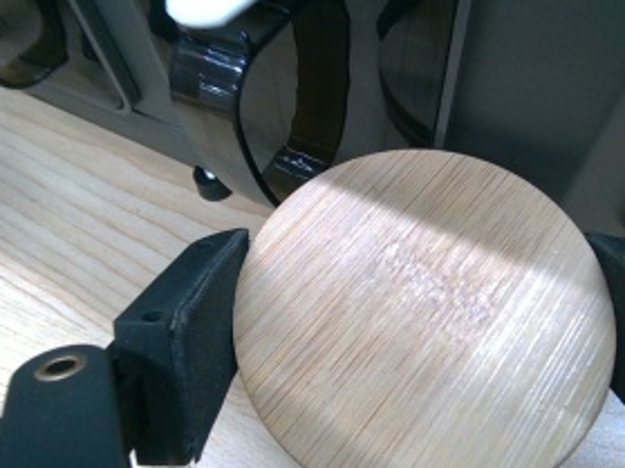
what's the real distance pixel (296, 345) to the round bamboo lid at (424, 316)
Give it in centimeters. Just the number.
2.2
what is distance of the round bamboo lid at (424, 316) to the camera
Give it in centimeters. Just the number.
8.1
What's the straight distance from pixel (348, 184) over to pixel (34, 66)? Give it in centimeters. Just the number.
13.9
Quick sanity check: pixel (314, 72) more than 20 centimetres out from the camera?
no
How far back from the lens is pixel (348, 184)? Give it in centimeters. Just the number.
9.3
I want to know how far pixel (314, 72) is from pixel (467, 99). Give it in centimeters. Just the number.
3.5
